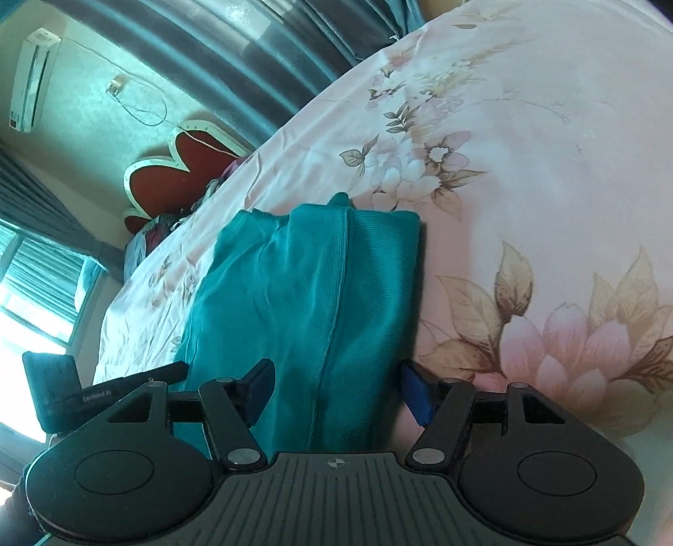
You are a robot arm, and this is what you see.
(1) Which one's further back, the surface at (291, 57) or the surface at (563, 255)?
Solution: surface at (291, 57)
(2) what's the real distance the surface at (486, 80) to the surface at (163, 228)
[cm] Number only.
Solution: 215.9
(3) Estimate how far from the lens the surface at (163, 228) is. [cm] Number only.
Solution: 189.5
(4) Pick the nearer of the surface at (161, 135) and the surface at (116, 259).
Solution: surface at (161, 135)
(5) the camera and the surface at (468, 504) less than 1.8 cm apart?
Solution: no
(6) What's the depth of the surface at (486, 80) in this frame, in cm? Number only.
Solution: 20.5
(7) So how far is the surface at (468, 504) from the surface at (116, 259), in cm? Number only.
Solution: 279.8
